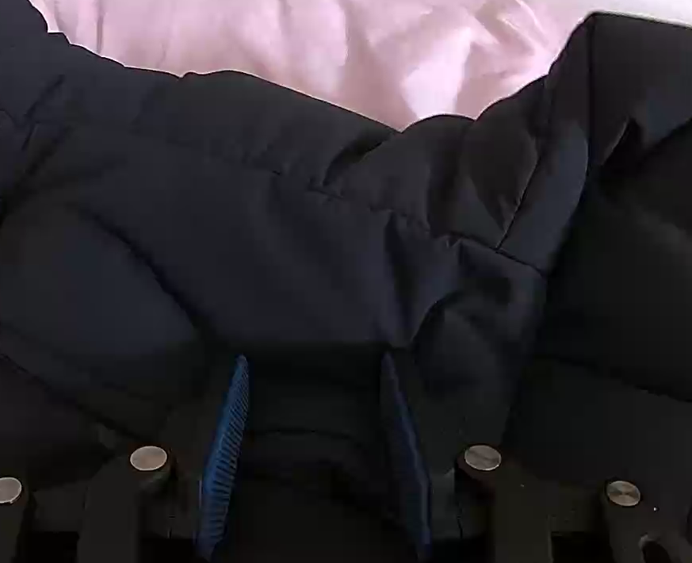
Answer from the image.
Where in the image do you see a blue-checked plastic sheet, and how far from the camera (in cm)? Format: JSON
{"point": null, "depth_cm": null}

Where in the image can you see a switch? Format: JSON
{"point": null}

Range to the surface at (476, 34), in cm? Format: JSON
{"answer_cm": 28.6}

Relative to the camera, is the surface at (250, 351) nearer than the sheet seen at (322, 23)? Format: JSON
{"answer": true}

